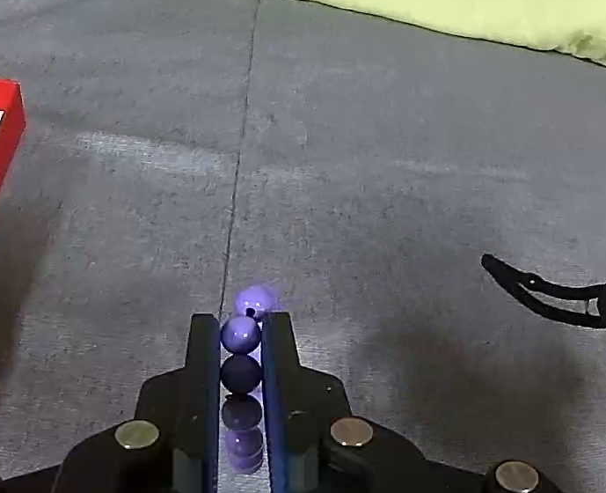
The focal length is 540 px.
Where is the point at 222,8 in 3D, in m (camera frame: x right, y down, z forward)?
(-0.060, -0.187, 0.393)

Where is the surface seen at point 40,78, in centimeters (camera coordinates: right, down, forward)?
(-16.4, -10.4, 29.9)

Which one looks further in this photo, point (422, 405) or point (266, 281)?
point (266, 281)

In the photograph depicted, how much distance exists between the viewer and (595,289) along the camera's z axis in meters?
0.214

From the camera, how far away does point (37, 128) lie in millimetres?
273

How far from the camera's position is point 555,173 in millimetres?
356

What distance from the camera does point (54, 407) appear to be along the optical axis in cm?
19.0

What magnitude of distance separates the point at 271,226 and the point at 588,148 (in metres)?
0.284

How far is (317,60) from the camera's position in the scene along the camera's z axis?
1.221 feet

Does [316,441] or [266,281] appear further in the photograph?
[266,281]

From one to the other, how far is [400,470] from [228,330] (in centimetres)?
5.7

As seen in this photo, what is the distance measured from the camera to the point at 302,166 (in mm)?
304

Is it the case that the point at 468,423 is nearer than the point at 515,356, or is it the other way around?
the point at 468,423

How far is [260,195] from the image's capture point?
0.932ft

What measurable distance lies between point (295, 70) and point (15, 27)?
0.206 meters

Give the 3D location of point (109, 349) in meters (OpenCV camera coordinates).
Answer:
(-0.079, 0.044, 0.211)

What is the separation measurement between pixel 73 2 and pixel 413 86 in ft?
0.878

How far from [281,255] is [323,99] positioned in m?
0.132

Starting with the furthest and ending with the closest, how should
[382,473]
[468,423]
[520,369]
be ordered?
[520,369] → [468,423] → [382,473]

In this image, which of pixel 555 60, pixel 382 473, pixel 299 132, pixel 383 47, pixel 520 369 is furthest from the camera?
pixel 555 60

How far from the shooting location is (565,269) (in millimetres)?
299

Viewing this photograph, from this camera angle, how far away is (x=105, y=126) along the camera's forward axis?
287mm

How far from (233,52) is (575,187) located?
263mm
